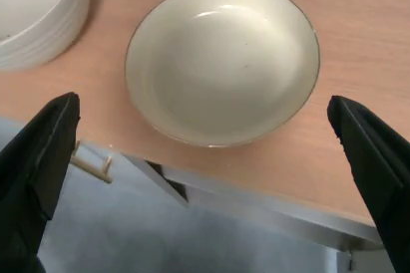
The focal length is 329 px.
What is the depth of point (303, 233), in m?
0.822
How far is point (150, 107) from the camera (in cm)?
26.0
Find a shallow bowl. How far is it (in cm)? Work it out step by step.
Pixel: (220, 63)
Endpoints: (126, 64), (319, 64)
Size in pixels = 319 - 126 = 193 px
Physical size ~ 15.4 cm
Depth = focal length * physical size / size in pixels = 329 * 15.4 / 193 = 26.3 cm
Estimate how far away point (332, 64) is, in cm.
26.3
